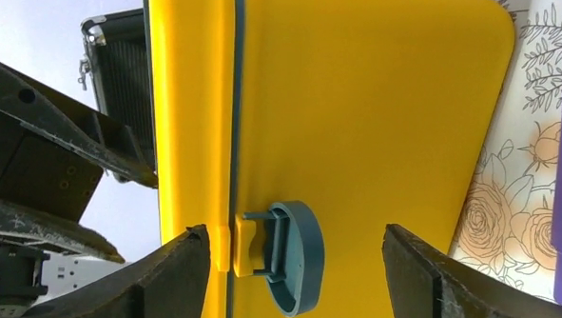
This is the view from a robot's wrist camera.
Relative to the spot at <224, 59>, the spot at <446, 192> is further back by 0.056 m.
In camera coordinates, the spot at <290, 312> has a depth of 0.159 m.
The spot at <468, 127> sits 0.191 m from the camera.
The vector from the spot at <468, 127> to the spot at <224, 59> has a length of 0.118 m.
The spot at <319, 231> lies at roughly 0.151 m from the camera.
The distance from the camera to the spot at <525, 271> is 0.179 m.
